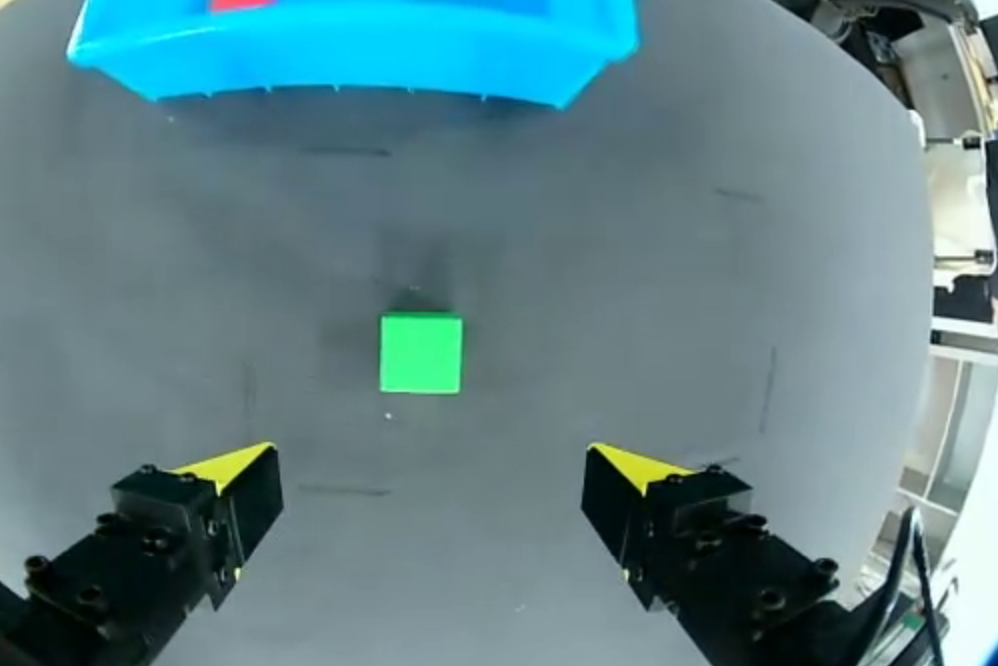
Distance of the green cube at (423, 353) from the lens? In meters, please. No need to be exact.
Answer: approx. 0.16 meters
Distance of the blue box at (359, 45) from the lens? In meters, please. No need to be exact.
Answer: approx. 0.13 meters
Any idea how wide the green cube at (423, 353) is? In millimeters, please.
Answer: approx. 31 millimeters
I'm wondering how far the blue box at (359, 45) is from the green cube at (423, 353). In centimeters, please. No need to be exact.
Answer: approx. 12 centimeters
